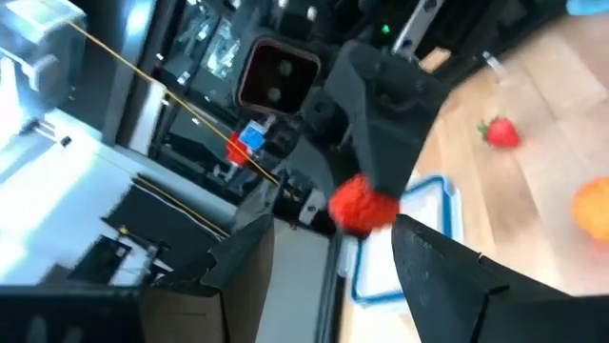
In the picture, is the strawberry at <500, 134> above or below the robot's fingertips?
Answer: Above.
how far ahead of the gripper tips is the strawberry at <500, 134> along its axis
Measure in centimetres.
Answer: 25.8 centimetres.
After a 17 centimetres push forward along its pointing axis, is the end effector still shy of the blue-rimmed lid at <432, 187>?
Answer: Yes.
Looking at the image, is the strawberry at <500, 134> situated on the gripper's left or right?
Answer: Right.
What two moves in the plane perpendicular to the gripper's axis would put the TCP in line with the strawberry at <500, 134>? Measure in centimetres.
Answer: 21.6 centimetres right, then 2.4 centimetres down.
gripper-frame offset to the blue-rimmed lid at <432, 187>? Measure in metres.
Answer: 0.163 metres right, then 0.108 metres down, then 0.301 metres forward.
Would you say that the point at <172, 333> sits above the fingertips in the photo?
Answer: No.
